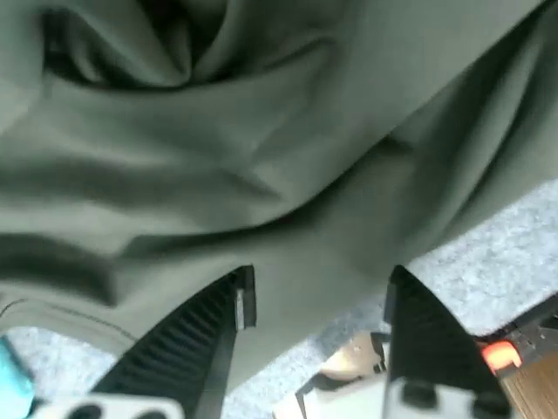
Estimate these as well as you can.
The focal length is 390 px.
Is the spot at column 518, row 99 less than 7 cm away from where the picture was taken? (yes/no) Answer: no
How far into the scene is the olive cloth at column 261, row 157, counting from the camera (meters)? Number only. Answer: 0.146
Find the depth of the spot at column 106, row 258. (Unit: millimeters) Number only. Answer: 163
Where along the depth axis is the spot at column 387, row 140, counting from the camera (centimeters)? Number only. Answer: 15.0
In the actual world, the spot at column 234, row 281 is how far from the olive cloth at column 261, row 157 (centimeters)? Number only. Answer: 4.8
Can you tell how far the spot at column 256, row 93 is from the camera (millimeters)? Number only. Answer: 132
